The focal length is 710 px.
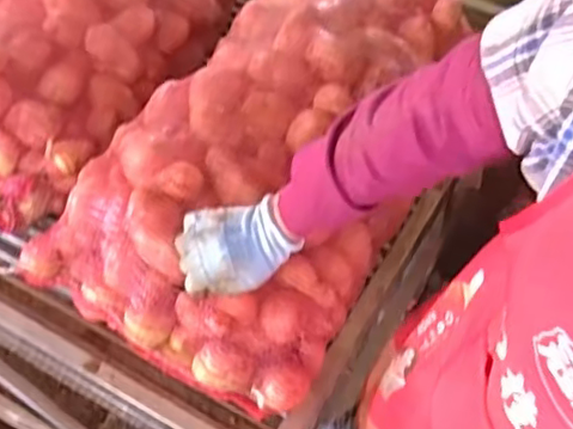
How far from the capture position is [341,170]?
70.3 centimetres

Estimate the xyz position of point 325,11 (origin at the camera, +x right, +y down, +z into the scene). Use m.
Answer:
(0.047, -0.265, 0.998)

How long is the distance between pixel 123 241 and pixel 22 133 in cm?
24.1

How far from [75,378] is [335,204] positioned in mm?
416

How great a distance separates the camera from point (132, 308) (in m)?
0.82

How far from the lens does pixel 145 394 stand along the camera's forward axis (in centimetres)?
85.2

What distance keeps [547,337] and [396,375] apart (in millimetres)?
378

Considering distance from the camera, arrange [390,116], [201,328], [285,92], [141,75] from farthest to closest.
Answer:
[141,75], [285,92], [201,328], [390,116]

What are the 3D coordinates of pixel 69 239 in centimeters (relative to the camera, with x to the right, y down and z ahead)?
(-28.3, 3.3, 89.9)

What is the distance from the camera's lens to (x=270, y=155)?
3.004 ft

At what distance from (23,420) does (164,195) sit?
75.3 cm

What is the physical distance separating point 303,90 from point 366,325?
1.044 ft

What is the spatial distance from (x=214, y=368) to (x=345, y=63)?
43.0 centimetres

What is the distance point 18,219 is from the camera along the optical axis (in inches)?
38.61

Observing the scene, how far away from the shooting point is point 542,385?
532mm

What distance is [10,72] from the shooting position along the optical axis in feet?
3.14

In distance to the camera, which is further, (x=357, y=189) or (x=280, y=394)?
(x=280, y=394)

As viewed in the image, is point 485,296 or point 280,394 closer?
point 485,296

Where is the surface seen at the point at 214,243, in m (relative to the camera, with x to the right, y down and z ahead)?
(-0.081, 0.033, 0.769)

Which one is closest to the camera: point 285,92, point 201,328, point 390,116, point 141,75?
point 390,116

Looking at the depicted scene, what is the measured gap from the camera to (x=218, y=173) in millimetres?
856

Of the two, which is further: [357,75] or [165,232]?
[357,75]

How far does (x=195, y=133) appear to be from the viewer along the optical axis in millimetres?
895
